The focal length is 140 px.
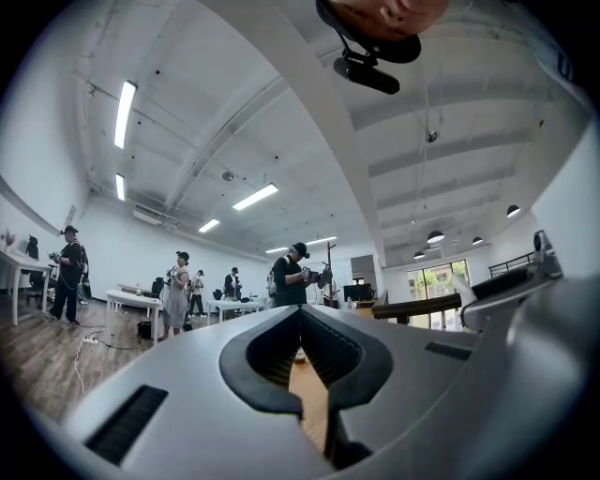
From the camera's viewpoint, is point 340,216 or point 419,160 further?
point 340,216

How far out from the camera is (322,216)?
5181 mm

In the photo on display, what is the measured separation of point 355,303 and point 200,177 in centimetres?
541.6

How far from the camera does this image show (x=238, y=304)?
342.9 cm

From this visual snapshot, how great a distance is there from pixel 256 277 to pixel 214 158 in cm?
568.3

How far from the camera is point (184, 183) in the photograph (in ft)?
9.29

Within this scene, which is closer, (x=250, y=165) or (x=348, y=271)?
(x=250, y=165)

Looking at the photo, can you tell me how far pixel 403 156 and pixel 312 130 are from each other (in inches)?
87.39

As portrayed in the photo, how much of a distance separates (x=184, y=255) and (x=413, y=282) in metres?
9.23

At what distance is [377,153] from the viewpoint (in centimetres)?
262.5

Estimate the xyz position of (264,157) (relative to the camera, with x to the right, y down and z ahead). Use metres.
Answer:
(-0.737, -1.714, 2.764)

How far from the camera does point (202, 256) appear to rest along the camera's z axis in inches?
198.54

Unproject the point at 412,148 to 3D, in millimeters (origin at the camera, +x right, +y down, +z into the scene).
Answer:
(2517, -1992, 2350)

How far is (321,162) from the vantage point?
294.2 cm

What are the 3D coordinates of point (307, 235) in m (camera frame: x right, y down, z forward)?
(0.401, -0.086, 6.444)

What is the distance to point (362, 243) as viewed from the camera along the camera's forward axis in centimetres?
551.6

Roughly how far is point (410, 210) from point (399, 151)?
2.66 meters

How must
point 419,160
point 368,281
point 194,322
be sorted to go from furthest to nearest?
1. point 368,281
2. point 194,322
3. point 419,160

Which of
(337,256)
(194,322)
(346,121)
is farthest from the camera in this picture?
(337,256)

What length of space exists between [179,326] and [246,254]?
5.08 m

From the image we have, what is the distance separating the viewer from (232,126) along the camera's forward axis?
1897mm

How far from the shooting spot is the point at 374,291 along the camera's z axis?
4.79m

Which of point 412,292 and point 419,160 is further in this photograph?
point 412,292
